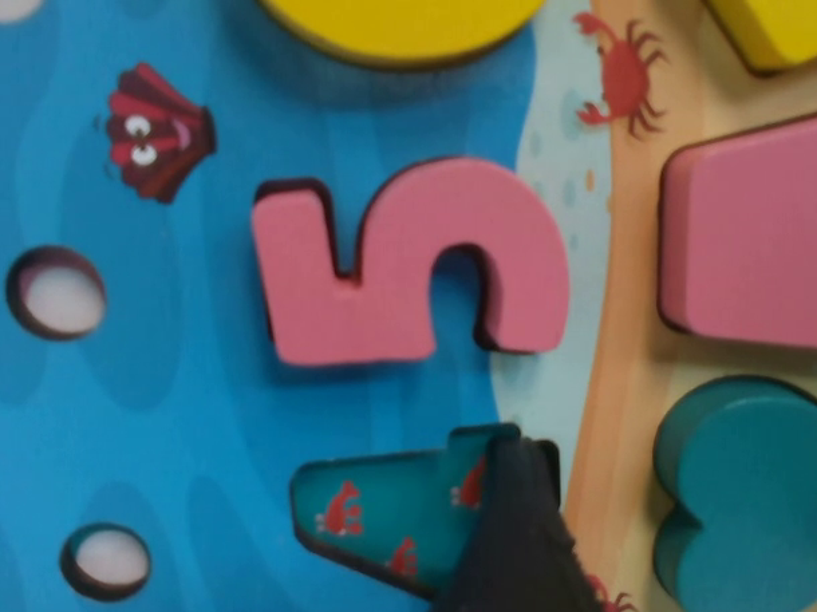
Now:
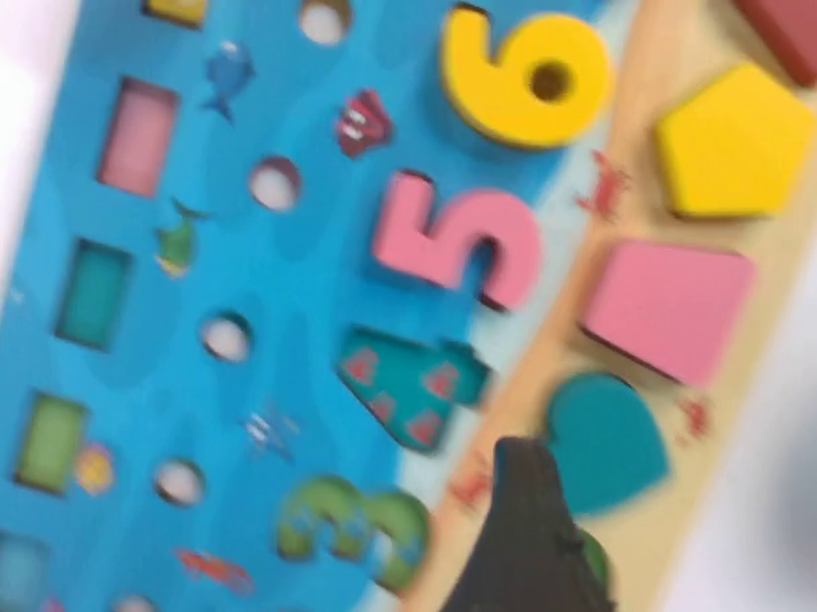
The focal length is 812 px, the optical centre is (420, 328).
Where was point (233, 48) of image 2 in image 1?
out of view
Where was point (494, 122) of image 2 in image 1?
[382, 38]
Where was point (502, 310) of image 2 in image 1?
[527, 349]
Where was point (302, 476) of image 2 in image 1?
out of view
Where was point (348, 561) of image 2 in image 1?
out of view
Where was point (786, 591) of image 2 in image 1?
out of view
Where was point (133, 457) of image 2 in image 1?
out of view
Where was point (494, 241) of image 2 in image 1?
[469, 245]
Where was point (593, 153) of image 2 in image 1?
[577, 19]
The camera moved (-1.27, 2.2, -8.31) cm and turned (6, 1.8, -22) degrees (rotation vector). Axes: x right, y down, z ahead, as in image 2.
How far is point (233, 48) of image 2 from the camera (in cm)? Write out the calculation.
In image 1: out of view, so can't triangulate
Depth by eye ≈ 18.0 cm
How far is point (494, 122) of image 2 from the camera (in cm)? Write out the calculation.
In image 1: (382, 38)
Lens distortion: small
Without the rotation = (382, 38) rotated by (-6, -1.8, 22) degrees = (451, 131)
Shift in x = 451 - 494 = -43 px
Pixels from centre = 451 - 420 = 31 px
Depth = (focal length * move right - pixels from centre * move ahead) / shift = (812 * (-1.27) - 31 * (-8.31)) / (-43) = (-1031.24 - (-257.61)) / (-43) = -773.63 / (-43) = 18.0 cm
